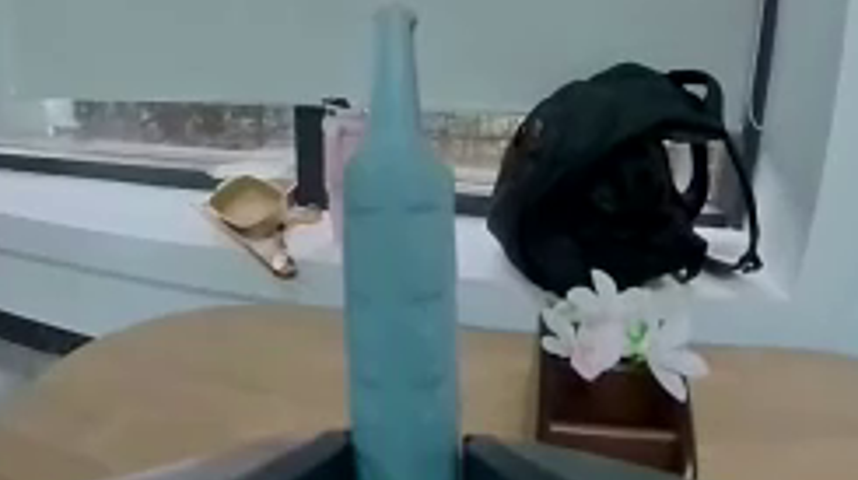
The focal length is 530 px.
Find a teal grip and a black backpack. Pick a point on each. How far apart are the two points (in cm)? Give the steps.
Teal grip: at (404, 338), depth ≈ 9.5 cm
Black backpack: at (590, 194), depth ≈ 74.6 cm
Difference across the image ≈ 26.4 cm
Depth difference = 74.6 - 9.5 = 65.1 cm
Distance = √(difference across the image² + depth difference²) = √(26.4² + 65.1²) = 70.2 cm
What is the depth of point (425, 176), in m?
0.096
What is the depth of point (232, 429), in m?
0.413
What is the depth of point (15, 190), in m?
1.203
